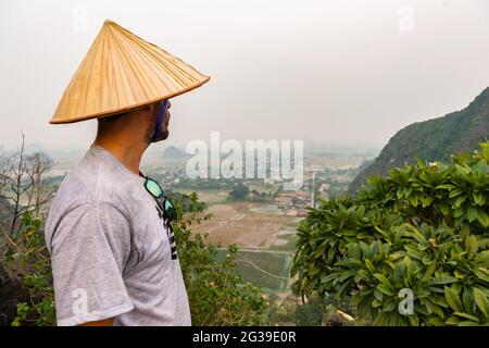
1. what's the real distance the man at [116, 193] to the sunglasses at [160, 198]
0.21 meters
